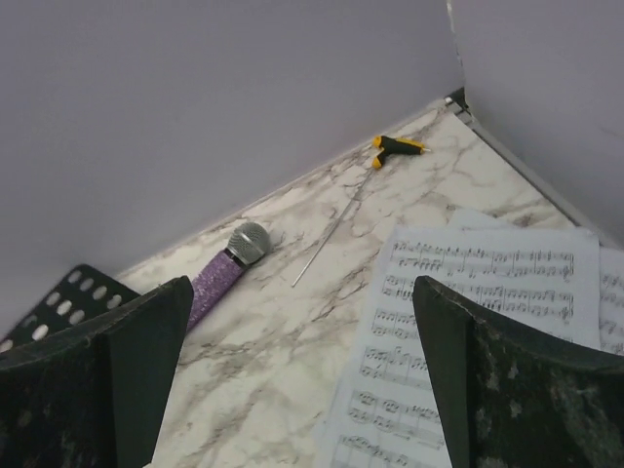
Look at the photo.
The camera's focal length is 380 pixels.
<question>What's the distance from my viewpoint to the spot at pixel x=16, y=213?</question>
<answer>about 53 centimetres</answer>
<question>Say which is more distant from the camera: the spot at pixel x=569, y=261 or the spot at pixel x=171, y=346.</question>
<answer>the spot at pixel x=569, y=261</answer>
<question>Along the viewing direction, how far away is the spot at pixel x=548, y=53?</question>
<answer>about 34 centimetres</answer>
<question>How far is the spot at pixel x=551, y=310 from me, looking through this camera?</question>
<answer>about 34 centimetres</answer>
